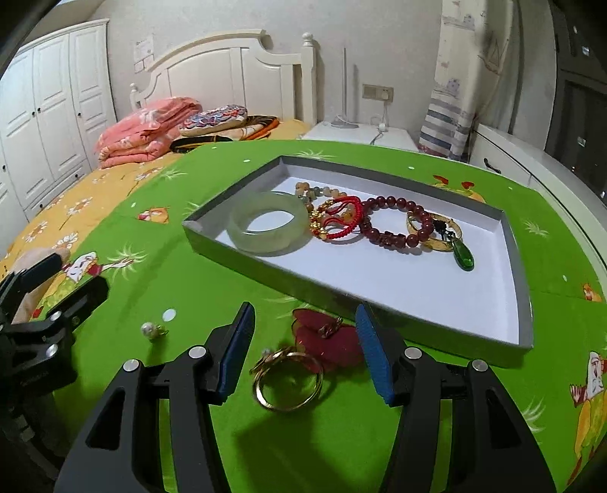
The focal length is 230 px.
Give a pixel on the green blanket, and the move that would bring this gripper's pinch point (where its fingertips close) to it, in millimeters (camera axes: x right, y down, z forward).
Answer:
(190, 273), offset (-104, -16, 62)

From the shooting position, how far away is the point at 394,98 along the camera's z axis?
3.446 feet

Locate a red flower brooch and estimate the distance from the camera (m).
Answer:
[326,341], 0.126 m

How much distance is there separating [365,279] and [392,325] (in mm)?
51

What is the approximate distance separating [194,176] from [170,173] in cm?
7.3

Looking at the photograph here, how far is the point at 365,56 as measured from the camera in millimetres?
921

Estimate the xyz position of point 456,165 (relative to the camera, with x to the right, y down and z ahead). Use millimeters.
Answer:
(287, -163, 358)

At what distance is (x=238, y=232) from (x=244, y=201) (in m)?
0.050

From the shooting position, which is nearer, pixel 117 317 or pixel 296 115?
pixel 117 317

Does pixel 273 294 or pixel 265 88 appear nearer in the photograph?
pixel 273 294

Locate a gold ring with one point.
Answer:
[287,383]

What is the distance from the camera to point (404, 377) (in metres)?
0.067

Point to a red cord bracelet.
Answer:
(340, 222)

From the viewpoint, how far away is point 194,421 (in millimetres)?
45

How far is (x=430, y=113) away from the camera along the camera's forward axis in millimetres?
837

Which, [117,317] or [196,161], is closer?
[117,317]

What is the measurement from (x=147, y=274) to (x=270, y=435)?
0.181 metres

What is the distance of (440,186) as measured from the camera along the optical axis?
11.64 inches

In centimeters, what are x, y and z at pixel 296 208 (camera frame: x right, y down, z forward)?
(-0.9, -4.1, 22.7)

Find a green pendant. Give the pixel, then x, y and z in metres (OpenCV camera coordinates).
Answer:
(465,260), at (0.143, 0.009, 0.174)

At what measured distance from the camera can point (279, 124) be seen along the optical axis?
116.8 cm

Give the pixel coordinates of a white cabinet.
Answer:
(531, 163)

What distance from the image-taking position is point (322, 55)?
97.0cm
